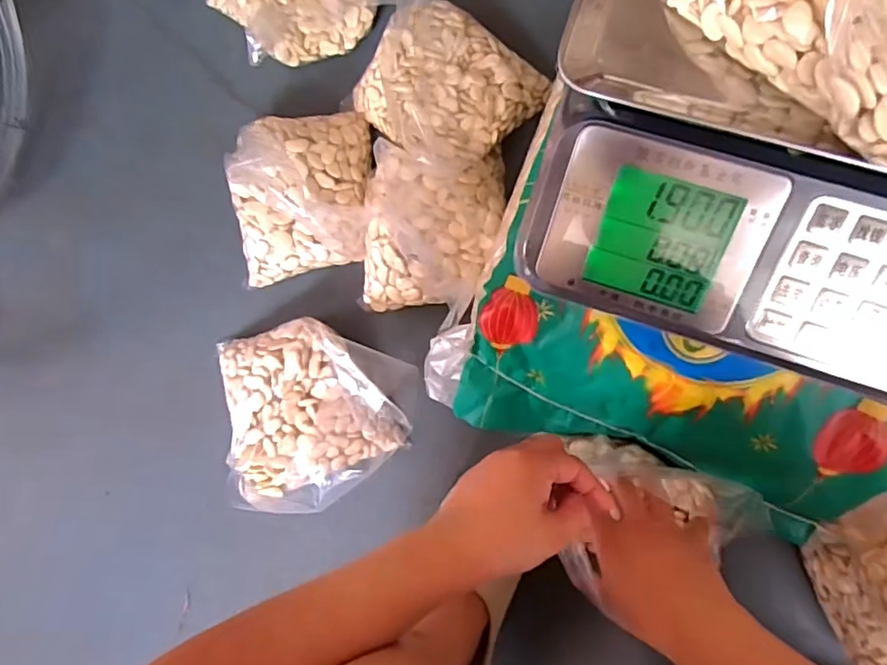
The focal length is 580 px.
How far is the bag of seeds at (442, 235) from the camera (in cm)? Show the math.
Endpoints: (383, 137), (383, 312)
Real size ~ 17.9 cm
Apparent size = 312 - 137 = 175 px
Depth = focal length * real size / apparent size = 580 * 17.9 / 175 = 59.3 cm
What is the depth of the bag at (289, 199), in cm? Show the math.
Endpoints: (268, 116), (268, 286)
Real size ~ 17.9 cm
Apparent size = 286 - 116 = 170 px
Depth = focal length * real size / apparent size = 580 * 17.9 / 170 = 61.1 cm
